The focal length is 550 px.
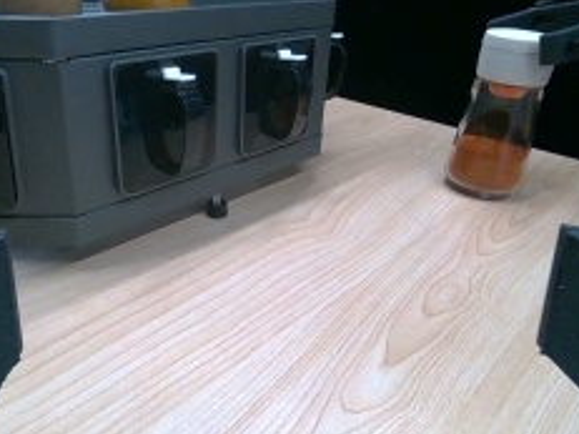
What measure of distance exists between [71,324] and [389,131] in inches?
21.82

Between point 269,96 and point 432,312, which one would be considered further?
point 269,96

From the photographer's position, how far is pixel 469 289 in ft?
1.293

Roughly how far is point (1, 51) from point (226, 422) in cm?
23.0

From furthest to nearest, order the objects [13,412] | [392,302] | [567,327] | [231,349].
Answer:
[392,302]
[231,349]
[13,412]
[567,327]

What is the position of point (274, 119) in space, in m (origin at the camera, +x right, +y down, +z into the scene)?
(-0.014, -0.081, 0.457)

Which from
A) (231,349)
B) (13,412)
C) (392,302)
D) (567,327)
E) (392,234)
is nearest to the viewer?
(567,327)

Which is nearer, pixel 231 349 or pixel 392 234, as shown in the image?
pixel 231 349

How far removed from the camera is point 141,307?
320 mm

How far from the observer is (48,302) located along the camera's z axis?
12.27 inches

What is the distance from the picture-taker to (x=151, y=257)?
375 millimetres

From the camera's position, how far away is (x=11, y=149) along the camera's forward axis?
306mm

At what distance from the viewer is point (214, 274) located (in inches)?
14.43

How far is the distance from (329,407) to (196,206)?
0.769 ft

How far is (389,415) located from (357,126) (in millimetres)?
542

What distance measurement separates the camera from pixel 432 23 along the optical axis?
1142 mm

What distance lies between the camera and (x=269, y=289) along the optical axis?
35.9 cm

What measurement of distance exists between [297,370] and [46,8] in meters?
0.267

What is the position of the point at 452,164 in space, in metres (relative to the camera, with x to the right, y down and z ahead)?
(0.160, -0.053, 0.569)

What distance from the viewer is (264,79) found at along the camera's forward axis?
0.435m

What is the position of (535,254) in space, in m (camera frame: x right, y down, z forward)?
(0.193, 0.030, 0.461)

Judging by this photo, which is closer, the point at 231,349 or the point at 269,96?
the point at 231,349

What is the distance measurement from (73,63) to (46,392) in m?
0.178
